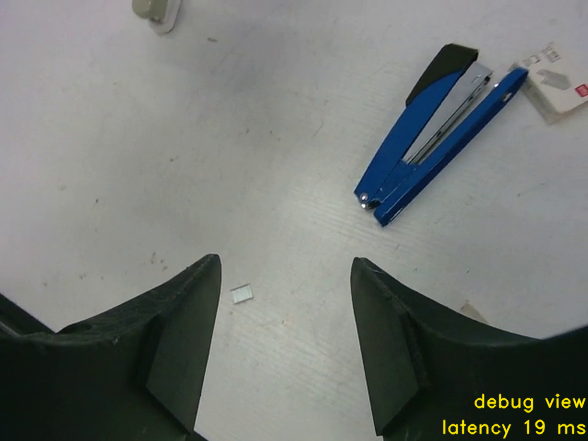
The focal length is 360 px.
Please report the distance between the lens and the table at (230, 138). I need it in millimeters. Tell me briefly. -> 349 millimetres from the camera.
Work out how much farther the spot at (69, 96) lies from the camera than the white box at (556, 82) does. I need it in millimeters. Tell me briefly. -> Approximately 160 millimetres.
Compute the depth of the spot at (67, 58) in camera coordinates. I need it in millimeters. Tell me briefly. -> That's 429 millimetres.
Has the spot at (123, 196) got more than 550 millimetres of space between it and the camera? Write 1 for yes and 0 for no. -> 0
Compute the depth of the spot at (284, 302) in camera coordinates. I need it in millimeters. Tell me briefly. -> Estimated at 310 millimetres.
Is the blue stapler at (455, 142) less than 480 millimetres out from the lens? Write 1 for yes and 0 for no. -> 1
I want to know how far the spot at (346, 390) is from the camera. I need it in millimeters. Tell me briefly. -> Estimated at 285 millimetres.
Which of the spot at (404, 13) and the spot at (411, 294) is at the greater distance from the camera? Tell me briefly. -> I'd go with the spot at (404, 13).
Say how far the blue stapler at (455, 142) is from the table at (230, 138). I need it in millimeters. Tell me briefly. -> Somewhere around 200 millimetres.
